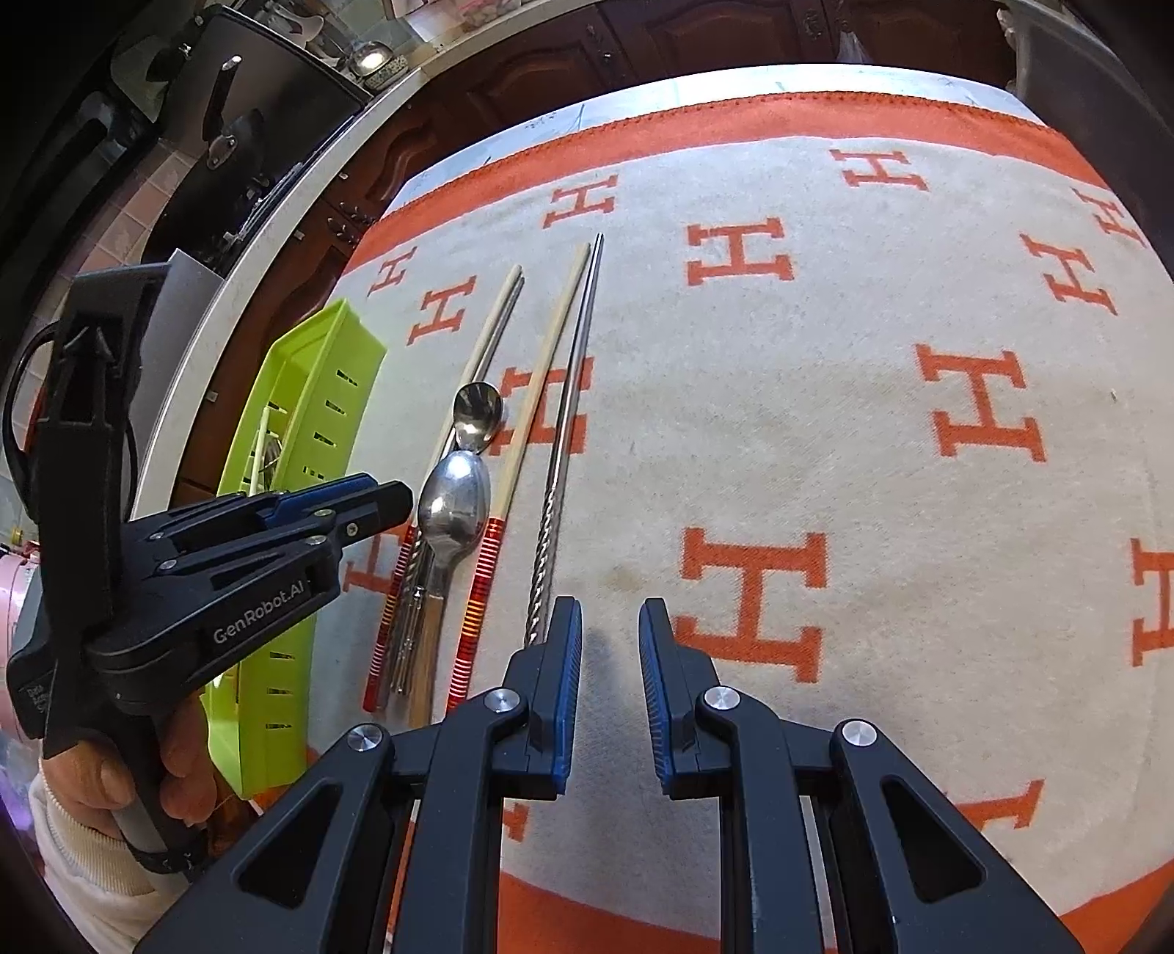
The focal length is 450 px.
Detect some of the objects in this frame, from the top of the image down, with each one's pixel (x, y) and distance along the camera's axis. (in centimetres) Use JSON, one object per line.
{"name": "brown wooden cabinet", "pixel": [387, 153], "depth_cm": 50.3}
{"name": "brown wooden cabinet", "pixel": [302, 276], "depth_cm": 42.5}
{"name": "green plastic basket", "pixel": [312, 387], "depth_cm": 20.8}
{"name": "metal spoon", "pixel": [478, 409], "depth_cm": 19.0}
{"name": "metal spoon", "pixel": [272, 447], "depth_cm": 23.8}
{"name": "metal spoon", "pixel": [453, 505], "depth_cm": 17.7}
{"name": "wooden chopstick", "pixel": [406, 634], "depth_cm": 17.6}
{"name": "wooden chopstick", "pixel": [374, 697], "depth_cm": 17.5}

